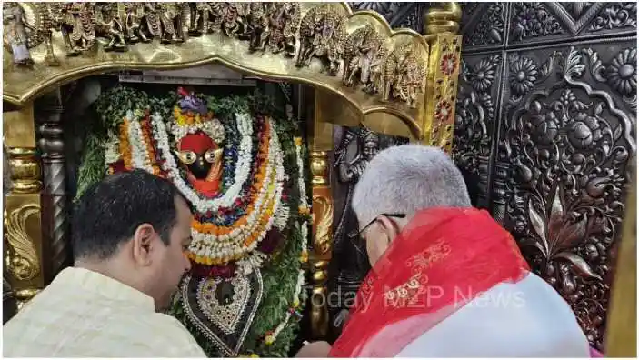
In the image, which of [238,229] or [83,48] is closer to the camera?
[83,48]

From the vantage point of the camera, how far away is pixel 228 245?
1.74 m

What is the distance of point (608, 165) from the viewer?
4.25 ft

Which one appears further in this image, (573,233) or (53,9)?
(573,233)

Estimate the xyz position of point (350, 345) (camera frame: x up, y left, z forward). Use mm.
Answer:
(-366, -68, 1020)

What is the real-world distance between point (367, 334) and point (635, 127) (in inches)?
34.8

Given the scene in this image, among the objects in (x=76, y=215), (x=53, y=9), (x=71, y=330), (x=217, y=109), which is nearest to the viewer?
(x=71, y=330)

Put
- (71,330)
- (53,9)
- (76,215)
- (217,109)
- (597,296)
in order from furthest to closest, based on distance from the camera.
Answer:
1. (217,109)
2. (597,296)
3. (53,9)
4. (76,215)
5. (71,330)

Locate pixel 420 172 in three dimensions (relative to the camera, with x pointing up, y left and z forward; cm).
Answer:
(2, -22, 103)

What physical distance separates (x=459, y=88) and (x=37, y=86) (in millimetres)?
1419

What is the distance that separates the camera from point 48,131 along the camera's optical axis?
5.27 ft

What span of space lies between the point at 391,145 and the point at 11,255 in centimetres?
145

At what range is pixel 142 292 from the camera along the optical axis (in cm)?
91

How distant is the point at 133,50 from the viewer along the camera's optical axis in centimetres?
122

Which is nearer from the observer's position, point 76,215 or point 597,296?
point 76,215

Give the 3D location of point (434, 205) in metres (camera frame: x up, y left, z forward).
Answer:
(-0.06, -0.25, 1.01)

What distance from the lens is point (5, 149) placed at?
57.5 inches

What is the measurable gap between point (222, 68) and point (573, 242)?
1.30m

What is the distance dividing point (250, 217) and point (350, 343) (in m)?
0.83

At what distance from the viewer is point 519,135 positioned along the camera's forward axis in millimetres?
1570

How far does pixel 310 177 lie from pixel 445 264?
108 centimetres

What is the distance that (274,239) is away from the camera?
1863 millimetres

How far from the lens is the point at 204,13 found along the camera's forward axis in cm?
123
